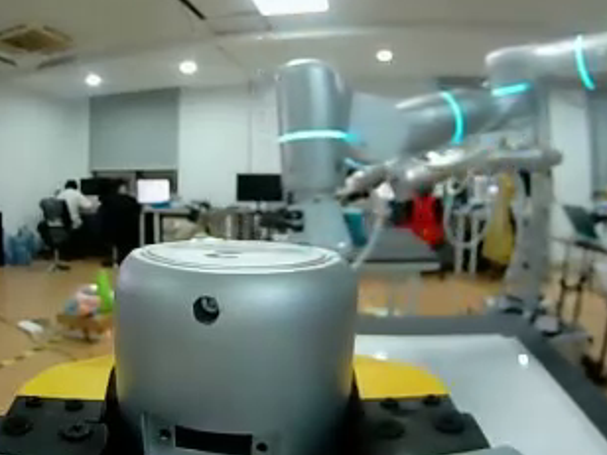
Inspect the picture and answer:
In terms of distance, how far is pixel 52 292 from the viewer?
335.8cm

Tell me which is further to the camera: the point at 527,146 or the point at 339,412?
the point at 527,146

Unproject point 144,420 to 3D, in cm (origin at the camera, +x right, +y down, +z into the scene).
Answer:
(-3.0, 4.0, 7.3)

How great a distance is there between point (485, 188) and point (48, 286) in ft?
16.827

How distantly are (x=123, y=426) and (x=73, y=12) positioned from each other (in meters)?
3.941

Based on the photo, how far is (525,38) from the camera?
3.758 metres

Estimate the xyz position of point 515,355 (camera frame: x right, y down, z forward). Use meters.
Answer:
(0.359, 0.220, 0.616)

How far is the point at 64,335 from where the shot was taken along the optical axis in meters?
2.462

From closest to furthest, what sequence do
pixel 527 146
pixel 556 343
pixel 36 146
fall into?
pixel 556 343 → pixel 527 146 → pixel 36 146

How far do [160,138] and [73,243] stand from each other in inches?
69.70

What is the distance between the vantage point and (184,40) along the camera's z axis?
3847 mm

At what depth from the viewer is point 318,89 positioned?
562 millimetres

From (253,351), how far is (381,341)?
0.695 m

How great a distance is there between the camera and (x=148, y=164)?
199.92 inches

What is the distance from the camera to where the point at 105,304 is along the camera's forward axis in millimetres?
2477

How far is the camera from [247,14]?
3407 mm

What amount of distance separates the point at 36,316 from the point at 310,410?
11.147ft

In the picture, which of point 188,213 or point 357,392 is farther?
point 188,213

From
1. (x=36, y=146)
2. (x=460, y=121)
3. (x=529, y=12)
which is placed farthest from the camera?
(x=36, y=146)

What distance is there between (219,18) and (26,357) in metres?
3.237

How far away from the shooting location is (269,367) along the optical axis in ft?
0.237

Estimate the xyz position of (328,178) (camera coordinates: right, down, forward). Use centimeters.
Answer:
(3.4, -6.7, 57.3)

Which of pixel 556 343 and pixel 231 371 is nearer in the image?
pixel 231 371
